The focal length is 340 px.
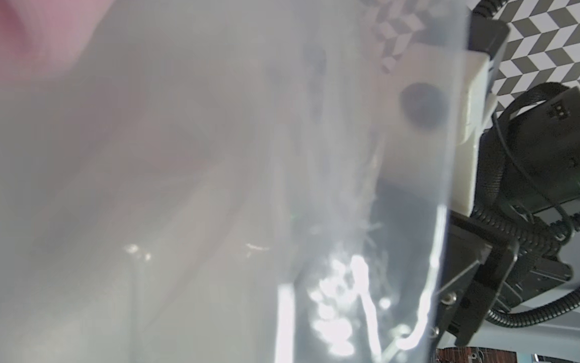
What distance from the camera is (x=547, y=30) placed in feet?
1.875

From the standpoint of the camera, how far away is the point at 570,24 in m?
0.562

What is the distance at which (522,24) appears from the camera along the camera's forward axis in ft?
1.873

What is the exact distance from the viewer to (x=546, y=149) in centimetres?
22.9

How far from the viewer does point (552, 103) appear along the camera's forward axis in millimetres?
233

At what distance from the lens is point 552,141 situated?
22.8 cm

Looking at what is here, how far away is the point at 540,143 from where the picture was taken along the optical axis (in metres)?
0.231

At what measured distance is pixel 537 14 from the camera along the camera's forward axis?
21.99 inches
